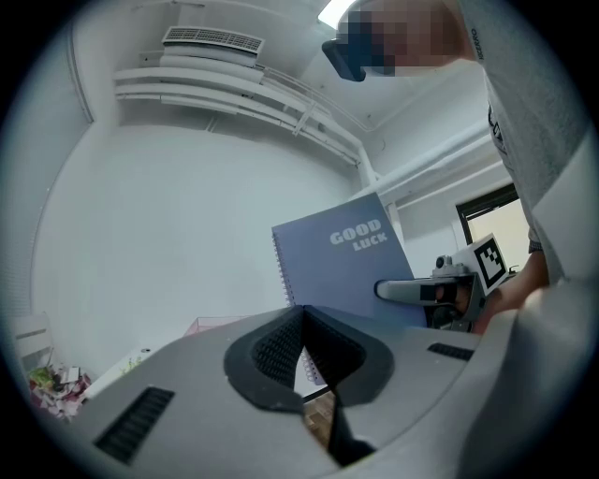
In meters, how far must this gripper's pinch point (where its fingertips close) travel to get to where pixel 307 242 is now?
0.115

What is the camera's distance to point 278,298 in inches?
39.37

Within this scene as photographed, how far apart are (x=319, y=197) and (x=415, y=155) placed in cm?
112.4

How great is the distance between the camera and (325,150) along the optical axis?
1.810 m

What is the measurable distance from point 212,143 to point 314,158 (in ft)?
3.746

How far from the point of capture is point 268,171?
1.236 m

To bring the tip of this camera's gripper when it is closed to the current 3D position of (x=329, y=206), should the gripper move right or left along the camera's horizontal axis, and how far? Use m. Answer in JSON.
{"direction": "right", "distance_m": 0.322}

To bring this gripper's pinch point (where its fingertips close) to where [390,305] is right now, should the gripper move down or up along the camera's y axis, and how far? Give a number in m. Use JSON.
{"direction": "down", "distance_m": 0.041}

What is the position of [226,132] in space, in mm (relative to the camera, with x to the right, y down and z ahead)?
(-725, -1019, 1099)

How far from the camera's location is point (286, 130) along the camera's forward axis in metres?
1.517

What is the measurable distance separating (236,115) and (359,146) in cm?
143.0

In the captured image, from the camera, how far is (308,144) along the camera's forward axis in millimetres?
1650

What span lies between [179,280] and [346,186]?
2.025 meters

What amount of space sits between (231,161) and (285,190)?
1.812 ft

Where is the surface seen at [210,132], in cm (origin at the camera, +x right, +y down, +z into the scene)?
(-84.6, -98.0, 101.2)

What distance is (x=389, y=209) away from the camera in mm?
1341

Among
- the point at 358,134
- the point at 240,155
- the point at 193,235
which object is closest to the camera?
the point at 193,235

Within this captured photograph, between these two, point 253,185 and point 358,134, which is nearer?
point 253,185

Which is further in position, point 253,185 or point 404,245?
point 404,245

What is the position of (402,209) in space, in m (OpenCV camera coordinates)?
(1.106, -0.298, 1.320)

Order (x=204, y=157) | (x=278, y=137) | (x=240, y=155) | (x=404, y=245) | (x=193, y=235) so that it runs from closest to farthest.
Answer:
(x=193, y=235) → (x=204, y=157) → (x=240, y=155) → (x=404, y=245) → (x=278, y=137)

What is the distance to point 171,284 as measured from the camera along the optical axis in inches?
25.78

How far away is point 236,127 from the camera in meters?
1.169

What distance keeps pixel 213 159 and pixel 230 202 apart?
43.3 centimetres

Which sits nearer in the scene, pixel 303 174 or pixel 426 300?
pixel 426 300

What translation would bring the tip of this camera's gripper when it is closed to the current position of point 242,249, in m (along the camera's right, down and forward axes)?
(-0.417, 0.037, 0.850)

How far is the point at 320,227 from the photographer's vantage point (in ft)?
0.729
